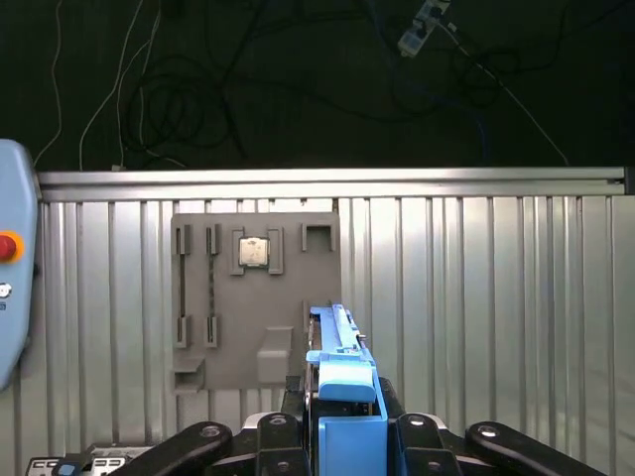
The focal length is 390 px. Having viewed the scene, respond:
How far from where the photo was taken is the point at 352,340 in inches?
6.45

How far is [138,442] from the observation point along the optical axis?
48.4cm

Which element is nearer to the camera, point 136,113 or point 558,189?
point 558,189

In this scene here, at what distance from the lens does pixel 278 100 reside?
52.29 inches

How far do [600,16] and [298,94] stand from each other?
110.1 centimetres

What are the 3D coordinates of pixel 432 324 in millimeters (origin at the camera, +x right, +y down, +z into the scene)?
(147, 105, 501)

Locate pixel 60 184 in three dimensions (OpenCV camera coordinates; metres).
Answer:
(-0.321, -0.073, 0.484)

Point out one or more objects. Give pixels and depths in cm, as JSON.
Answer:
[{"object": "table", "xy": [496, 297], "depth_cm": 50.4}, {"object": "disk", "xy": [342, 357], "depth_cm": 13.8}]

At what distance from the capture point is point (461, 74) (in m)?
1.35

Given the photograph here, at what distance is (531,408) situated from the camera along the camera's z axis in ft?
1.66

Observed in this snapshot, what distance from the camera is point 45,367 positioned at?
1.579ft

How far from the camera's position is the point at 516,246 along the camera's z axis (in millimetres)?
506

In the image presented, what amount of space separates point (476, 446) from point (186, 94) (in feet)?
4.69

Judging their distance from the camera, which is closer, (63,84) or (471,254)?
(471,254)

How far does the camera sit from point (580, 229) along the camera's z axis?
510 millimetres

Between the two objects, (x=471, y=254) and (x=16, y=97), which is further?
(x=16, y=97)

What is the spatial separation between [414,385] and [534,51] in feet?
4.49

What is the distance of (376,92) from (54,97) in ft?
3.61
